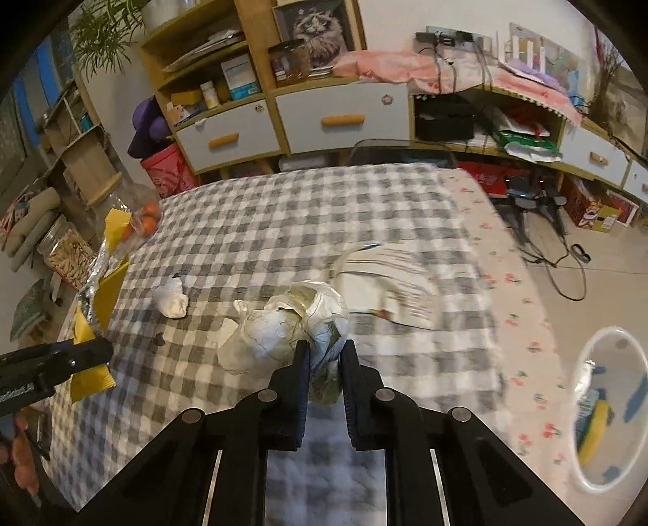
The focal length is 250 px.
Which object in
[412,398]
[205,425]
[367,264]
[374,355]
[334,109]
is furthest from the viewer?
[334,109]

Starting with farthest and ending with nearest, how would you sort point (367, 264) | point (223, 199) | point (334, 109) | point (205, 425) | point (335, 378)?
point (334, 109)
point (223, 199)
point (367, 264)
point (335, 378)
point (205, 425)

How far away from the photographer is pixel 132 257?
328 mm

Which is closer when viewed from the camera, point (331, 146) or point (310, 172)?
point (310, 172)

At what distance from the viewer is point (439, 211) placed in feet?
0.842

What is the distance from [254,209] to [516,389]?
14.06 inches

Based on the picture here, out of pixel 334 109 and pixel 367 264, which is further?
pixel 334 109

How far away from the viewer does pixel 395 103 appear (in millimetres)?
518

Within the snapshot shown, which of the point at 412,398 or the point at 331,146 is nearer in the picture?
the point at 412,398

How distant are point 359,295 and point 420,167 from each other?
0.240 meters

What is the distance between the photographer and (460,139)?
57.6cm

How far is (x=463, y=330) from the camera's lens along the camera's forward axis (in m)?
0.175

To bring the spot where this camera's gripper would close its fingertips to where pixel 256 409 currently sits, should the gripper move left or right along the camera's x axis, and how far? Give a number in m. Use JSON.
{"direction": "left", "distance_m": 0.022}

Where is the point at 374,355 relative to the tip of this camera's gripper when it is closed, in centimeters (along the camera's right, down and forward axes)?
(3.5, 1.7, 5.0)

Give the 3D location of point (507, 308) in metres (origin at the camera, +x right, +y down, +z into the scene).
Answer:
(0.163, 0.021, 0.180)

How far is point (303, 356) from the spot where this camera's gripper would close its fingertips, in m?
0.031

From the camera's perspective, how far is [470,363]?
0.518 feet

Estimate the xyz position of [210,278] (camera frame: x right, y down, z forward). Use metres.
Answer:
(-0.128, -0.007, 0.260)

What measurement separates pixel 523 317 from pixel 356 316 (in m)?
0.155

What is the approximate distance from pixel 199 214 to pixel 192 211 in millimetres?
24

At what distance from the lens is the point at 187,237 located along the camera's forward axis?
31.2 centimetres

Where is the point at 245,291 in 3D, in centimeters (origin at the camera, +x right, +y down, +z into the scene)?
(-7.9, 0.7, 24.0)

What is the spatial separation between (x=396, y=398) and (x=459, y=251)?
7.79 inches

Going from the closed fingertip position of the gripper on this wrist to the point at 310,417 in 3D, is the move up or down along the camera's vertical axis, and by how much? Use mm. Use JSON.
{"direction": "down", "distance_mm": 58}

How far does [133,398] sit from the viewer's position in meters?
0.180

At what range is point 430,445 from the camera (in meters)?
0.061

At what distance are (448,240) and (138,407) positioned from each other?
0.358m
